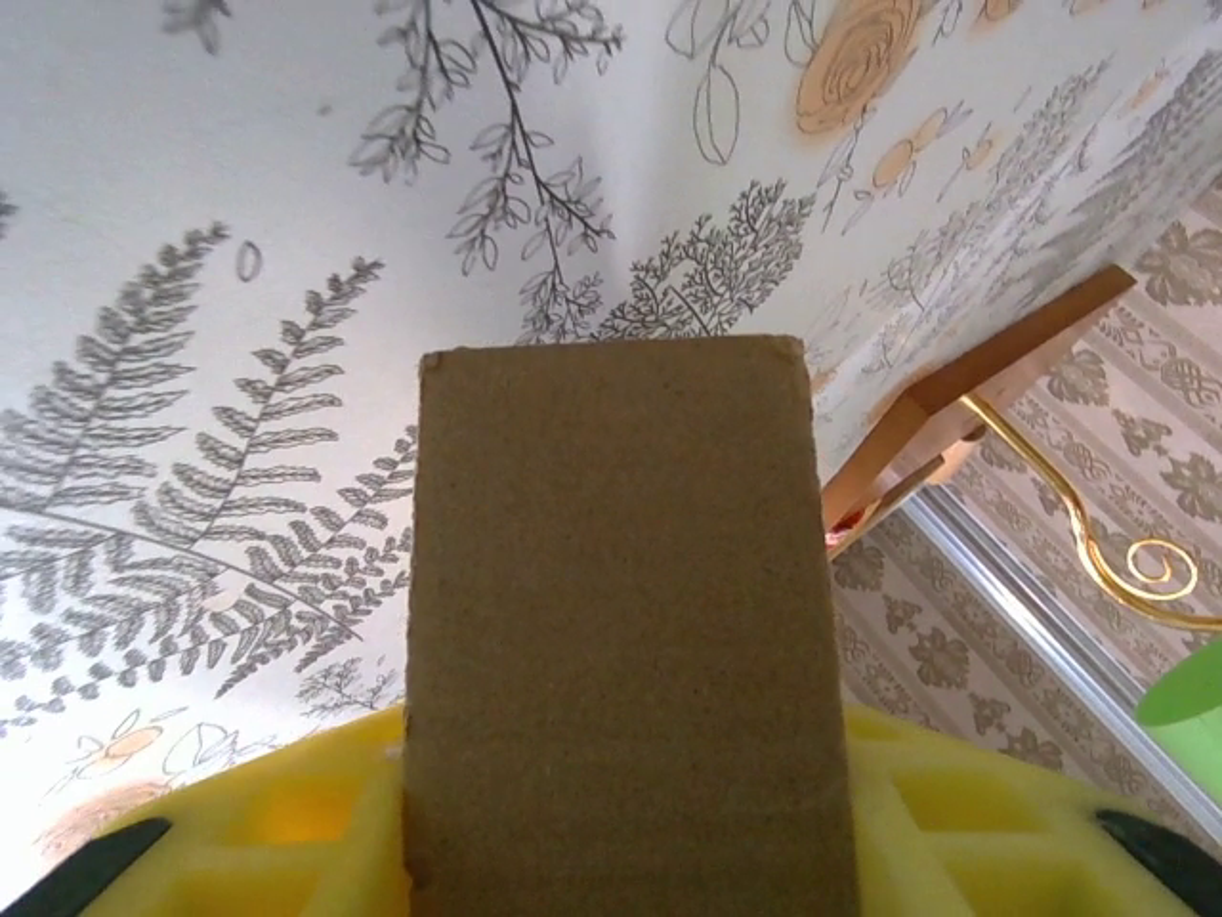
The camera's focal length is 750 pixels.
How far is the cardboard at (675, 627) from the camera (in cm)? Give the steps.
Real size ≈ 3.9 cm
Edges: (409, 627), (831, 627)
Size in the image = 831 - 409 = 422 px
Distance from the camera = focal length × real size / size in the image = 750 × 3.9 / 422 = 6.9 cm
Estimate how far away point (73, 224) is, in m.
0.07
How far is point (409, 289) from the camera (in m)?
0.10
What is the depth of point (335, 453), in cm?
11.8
